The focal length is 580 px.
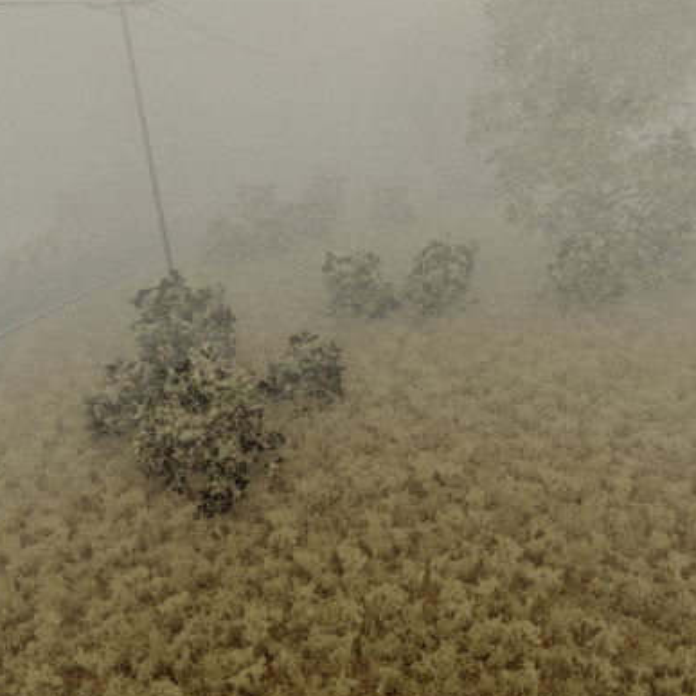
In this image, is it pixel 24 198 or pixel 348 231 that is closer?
pixel 348 231

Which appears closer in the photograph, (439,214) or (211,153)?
(439,214)

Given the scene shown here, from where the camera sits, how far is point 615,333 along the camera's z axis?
62.0 feet

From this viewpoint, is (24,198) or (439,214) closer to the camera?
(439,214)

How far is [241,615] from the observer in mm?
9628

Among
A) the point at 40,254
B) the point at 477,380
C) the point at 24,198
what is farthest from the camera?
the point at 24,198

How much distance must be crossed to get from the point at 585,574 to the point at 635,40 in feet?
62.1

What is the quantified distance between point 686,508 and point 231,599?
8.82m

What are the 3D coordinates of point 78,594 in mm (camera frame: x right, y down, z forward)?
(-4900, 4500, 10080)

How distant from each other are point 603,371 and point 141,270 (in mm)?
26590

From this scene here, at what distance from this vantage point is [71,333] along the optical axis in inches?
957

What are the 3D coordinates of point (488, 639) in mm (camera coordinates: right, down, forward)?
(2180, 4533, 8500)

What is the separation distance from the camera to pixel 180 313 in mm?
18270

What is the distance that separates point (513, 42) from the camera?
21.8 metres

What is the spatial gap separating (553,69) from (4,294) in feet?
90.9

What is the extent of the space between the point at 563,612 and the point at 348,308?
16.9 metres

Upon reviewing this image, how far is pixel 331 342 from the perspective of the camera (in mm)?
16425

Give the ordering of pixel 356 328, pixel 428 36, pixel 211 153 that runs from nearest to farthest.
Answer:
pixel 356 328 → pixel 428 36 → pixel 211 153

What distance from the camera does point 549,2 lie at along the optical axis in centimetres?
2115

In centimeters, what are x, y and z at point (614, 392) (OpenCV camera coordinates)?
(724, 128, 1555)
